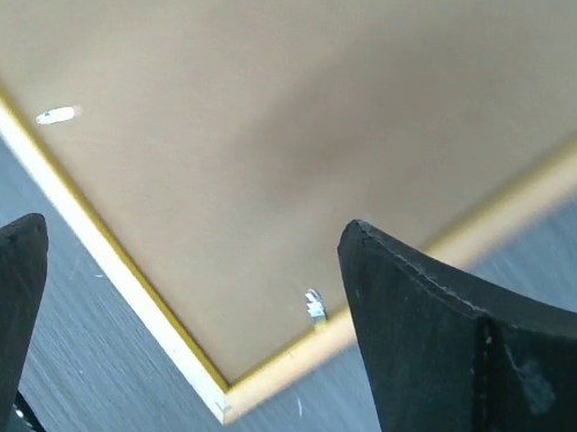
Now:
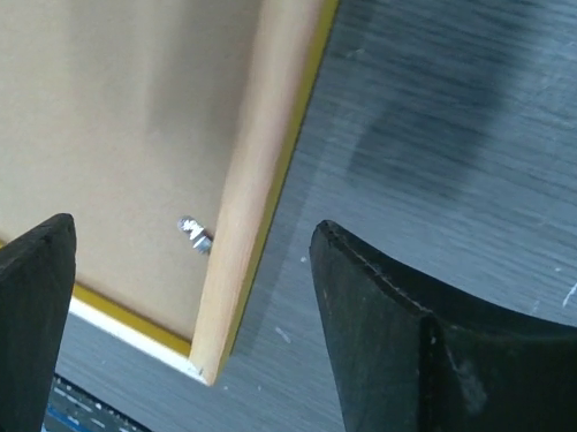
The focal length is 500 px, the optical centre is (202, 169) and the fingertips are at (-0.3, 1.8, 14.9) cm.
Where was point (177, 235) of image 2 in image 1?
[296, 300]
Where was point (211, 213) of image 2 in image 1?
[337, 299]
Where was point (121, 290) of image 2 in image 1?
[198, 318]
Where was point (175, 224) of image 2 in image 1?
[301, 289]
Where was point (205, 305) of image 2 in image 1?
[286, 358]
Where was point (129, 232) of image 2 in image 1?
[254, 280]
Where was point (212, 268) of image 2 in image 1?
[315, 335]
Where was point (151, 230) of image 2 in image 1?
[270, 284]
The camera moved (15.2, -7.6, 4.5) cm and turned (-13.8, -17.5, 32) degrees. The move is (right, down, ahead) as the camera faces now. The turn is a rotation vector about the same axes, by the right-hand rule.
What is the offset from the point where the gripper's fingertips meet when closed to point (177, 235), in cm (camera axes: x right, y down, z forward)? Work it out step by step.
In image 1: (296, 300)
Lens distortion: small
Corrected for the turn = (296, 300) rotated by (13.8, 17.5, -32) degrees = (488, 69)
Parallax in x = 488 − 177 = 311 px
Pixels from centre = 488 − 202 = 286 px
Depth = (focal length × move right − pixels from centre × move ahead) / parallax = (500 × 15.2 − 286 × 4.5) / 311 = (7600 − 1287) / 311 = 6313 / 311 = 20.3 cm
Right of the camera = (x − centre x) × depth / focal length = (177 − 202) × 20.3 / 500 = -1.0 cm
Down from the camera = (y − centre y) × depth / focal length = (235 − 169) × 20.3 / 500 = 2.7 cm
Offset = (right, down, depth) − fingertips = (-1.0, 2.7, 20.3) − (-0.3, 1.8, 14.9) = (-0.7, 0.9, 5.4) cm
Is that point where the fingertips would close? no
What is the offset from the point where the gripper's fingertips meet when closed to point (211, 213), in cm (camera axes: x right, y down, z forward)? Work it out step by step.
In image 1: (337, 299)
Lens distortion: small
Corrected for the turn = (337, 299) rotated by (13.8, 17.5, -32) degrees = (534, 42)
Parallax in x = 534 − 211 = 323 px
Pixels from centre = 534 − 202 = 332 px
Depth = (focal length × move right − pixels from centre × move ahead) / parallax = (500 × 15.2 − 332 × 4.5) / 323 = (7600 − 1494) / 323 = 6106 / 323 = 18.9 cm
Right of the camera = (x − centre x) × depth / focal length = (211 − 202) × 18.9 / 500 = 0.3 cm
Down from the camera = (y − centre y) × depth / focal length = (213 − 169) × 18.9 / 500 = 1.7 cm
Offset = (right, down, depth) − fingertips = (0.3, 1.7, 18.9) − (-0.3, 1.8, 14.9) = (0.6, -0.1, 4.0) cm
Is that point where the fingertips would close? no
